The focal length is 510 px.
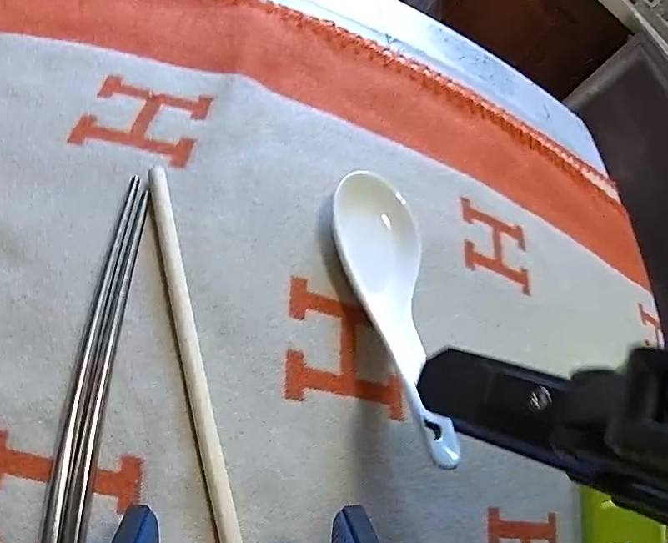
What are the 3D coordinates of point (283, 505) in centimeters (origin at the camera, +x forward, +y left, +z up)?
(13.9, 1.4, -6.8)

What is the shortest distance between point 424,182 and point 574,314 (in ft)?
0.37

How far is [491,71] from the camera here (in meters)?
0.39

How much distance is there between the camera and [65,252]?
0.477 ft

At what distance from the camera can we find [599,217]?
0.35 metres

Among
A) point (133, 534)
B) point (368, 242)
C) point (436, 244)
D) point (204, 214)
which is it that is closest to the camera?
point (133, 534)

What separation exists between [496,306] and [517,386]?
0.12 m

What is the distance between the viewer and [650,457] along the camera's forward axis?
2.79 inches

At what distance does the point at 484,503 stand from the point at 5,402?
0.556ft

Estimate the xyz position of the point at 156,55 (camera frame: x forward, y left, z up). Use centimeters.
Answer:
(21.1, 7.4, 10.2)

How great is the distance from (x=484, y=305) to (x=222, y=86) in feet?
0.49

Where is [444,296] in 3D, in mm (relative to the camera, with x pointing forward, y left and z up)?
(216, -47, -9)

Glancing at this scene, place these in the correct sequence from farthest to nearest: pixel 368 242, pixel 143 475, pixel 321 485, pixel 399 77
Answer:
pixel 399 77, pixel 368 242, pixel 321 485, pixel 143 475

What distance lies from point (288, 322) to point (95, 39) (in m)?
0.16

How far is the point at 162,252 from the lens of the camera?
160 mm

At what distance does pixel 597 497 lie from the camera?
0.20 m

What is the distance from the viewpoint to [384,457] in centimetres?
16.4

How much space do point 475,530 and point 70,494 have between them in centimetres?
14.2

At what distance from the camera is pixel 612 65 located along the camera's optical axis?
0.79 m

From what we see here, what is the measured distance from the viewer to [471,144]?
0.29 m

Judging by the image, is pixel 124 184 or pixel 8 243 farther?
pixel 124 184

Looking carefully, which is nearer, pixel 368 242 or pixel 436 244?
pixel 368 242

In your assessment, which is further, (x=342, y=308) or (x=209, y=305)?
(x=342, y=308)
